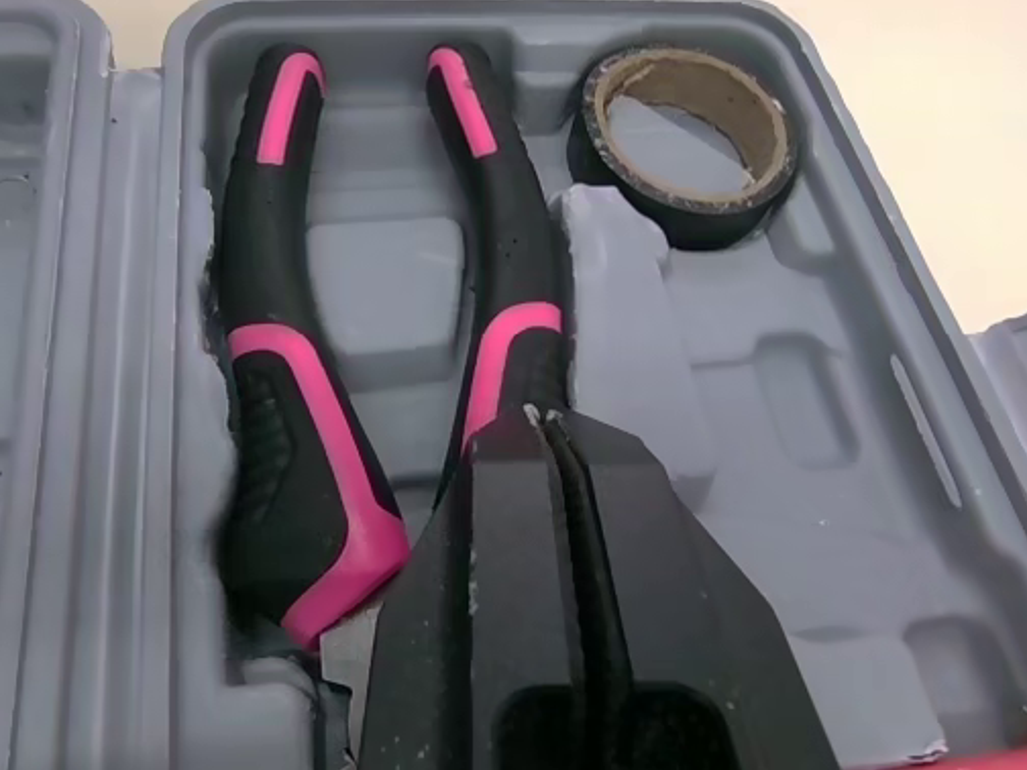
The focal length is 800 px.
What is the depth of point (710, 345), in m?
0.127
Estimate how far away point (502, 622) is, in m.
0.060
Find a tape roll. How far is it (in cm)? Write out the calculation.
Position in the image: (687, 80)
Edges: (587, 75), (776, 203)
Size in the image = √((776 - 587)² + (203 - 75)²) = 228 px
Real size ≈ 4.1 cm
Distance from the camera = focal length · real size / size in the image = 800 · 4.1 / 228 = 14.4 cm
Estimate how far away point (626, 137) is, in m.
0.145
